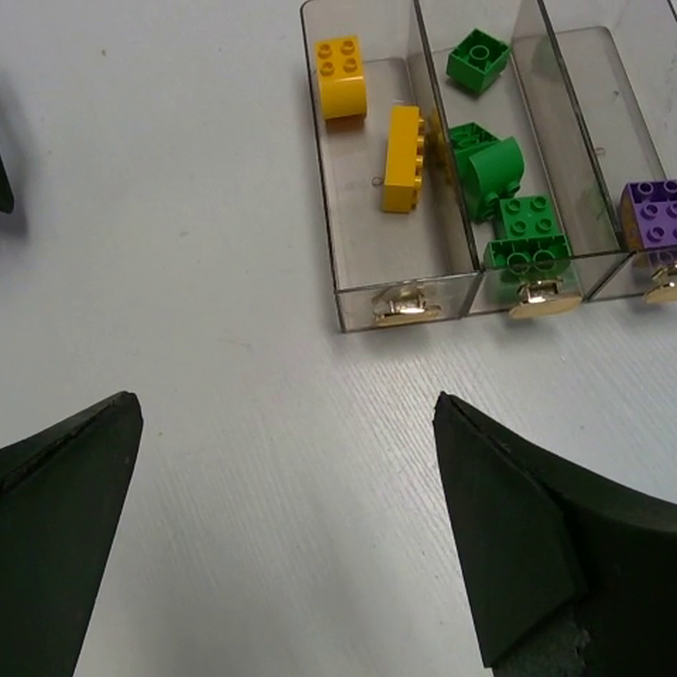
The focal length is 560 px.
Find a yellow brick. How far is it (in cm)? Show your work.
Position in the image: (339, 61)
Edge pixels: (336, 39), (346, 116)
Apparent size = sqrt((346 - 336)^2 + (116 - 39)^2) = 78 px
Physical size ≈ 5.6 cm
Distance = focal length * physical size / apparent size = 560 * 5.6 / 78 = 40.2 cm
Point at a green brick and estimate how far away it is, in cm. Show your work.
Position in the image: (477, 61)
Edge pixels: (456, 83), (498, 41)
Apparent size = sqrt((498 - 456)^2 + (83 - 41)^2) = 59 px
Physical size ≈ 4.1 cm
Distance = focal length * physical size / apparent size = 560 * 4.1 / 59 = 38.9 cm
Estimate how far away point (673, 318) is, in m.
0.34
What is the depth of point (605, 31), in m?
0.42
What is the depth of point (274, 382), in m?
0.36
